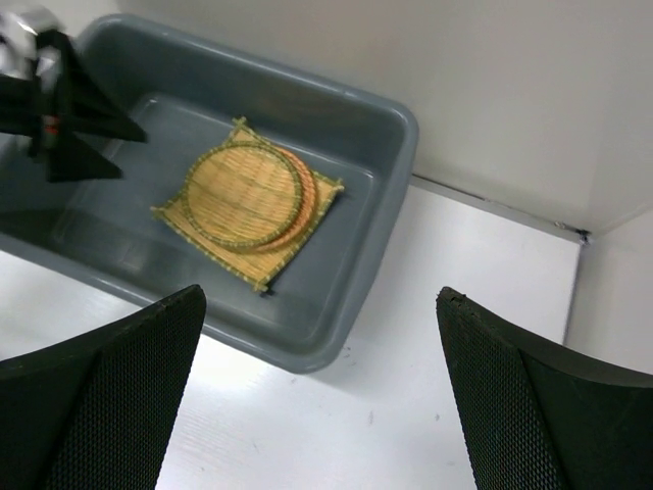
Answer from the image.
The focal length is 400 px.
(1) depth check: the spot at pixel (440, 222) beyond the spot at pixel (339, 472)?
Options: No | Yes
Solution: Yes
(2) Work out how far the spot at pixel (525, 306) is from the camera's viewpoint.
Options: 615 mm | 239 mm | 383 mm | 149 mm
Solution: 615 mm
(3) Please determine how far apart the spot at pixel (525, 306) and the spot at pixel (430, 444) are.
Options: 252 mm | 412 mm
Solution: 252 mm
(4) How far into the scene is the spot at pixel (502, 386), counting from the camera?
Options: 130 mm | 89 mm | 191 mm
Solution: 89 mm
